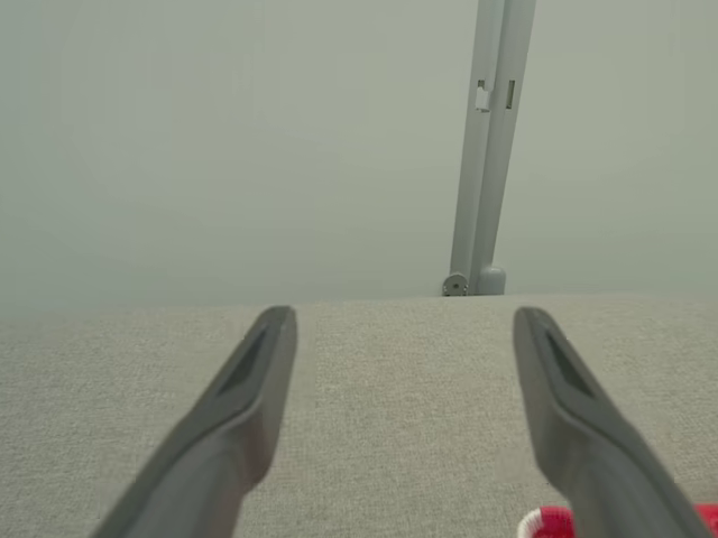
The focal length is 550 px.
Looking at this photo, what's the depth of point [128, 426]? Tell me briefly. The camera is 31.1 centimetres from point [128, 426].
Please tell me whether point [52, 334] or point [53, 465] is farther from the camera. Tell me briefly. point [52, 334]
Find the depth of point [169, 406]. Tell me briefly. I'd estimate 32.4 centimetres.
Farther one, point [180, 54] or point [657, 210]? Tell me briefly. Point [657, 210] is deeper.
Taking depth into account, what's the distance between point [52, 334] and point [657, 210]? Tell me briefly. 75.6 centimetres or so.
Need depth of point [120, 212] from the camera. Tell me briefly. Approximately 68.6 centimetres.
